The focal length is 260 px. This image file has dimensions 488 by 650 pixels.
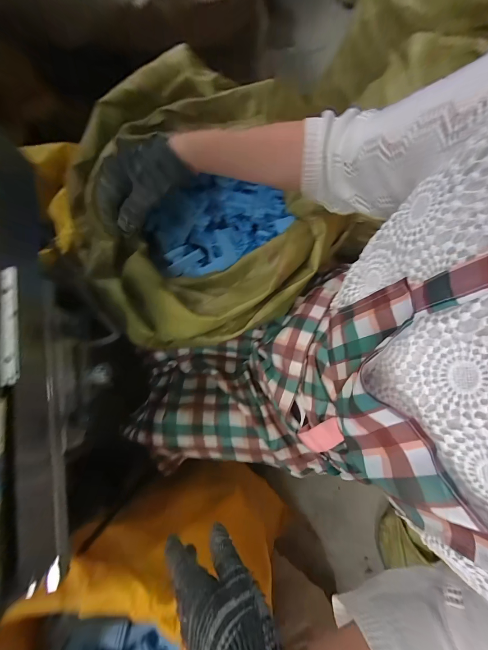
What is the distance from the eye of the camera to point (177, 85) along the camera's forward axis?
39.7 cm

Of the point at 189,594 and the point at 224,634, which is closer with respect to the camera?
the point at 224,634

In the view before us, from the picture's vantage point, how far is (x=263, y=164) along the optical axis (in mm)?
325

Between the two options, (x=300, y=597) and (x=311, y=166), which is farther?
(x=300, y=597)

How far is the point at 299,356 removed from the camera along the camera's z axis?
37.8 centimetres

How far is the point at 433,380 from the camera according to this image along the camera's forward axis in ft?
0.64

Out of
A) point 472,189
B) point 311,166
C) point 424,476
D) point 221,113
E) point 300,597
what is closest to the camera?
point 472,189

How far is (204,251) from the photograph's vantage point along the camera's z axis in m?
0.61

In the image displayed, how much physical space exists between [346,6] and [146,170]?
222.1cm

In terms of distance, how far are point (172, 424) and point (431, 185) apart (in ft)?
1.52

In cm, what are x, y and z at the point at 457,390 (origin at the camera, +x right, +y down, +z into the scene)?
(14.7, 4.5, 17.8)

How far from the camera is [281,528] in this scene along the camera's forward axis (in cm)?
95.8

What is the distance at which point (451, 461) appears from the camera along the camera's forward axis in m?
0.19

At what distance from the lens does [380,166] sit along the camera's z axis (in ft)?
0.86

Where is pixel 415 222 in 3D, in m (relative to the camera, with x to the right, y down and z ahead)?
(0.137, -0.082, 0.206)

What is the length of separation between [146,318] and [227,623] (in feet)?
1.15

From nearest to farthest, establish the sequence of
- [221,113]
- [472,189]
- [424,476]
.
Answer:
[472,189] < [424,476] < [221,113]

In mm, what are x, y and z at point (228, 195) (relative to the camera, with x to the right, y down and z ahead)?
(-34, -280, 560)

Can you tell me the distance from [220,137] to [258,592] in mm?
459

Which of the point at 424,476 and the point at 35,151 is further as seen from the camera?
the point at 35,151

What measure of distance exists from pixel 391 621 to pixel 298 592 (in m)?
0.83

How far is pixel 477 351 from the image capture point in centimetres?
16.8
